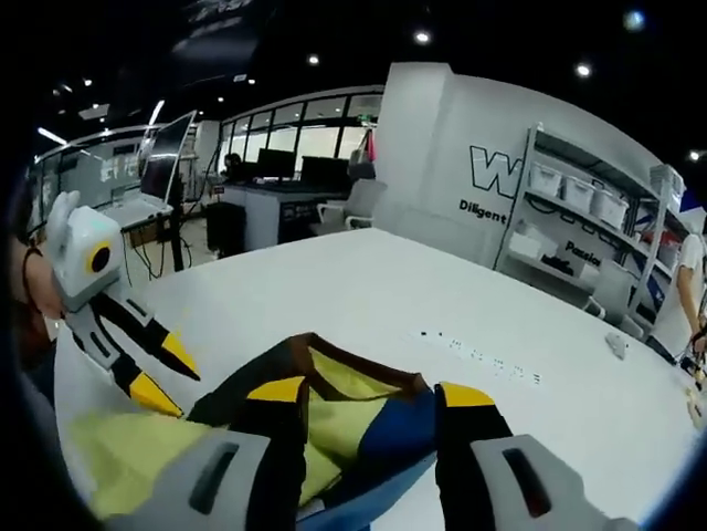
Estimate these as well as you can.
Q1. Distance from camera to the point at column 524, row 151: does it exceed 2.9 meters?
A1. No.

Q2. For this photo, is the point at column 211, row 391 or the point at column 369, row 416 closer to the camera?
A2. The point at column 369, row 416.

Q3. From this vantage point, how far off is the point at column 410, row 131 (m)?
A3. 2.14 meters.

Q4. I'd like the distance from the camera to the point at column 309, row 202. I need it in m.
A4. 2.16 meters.

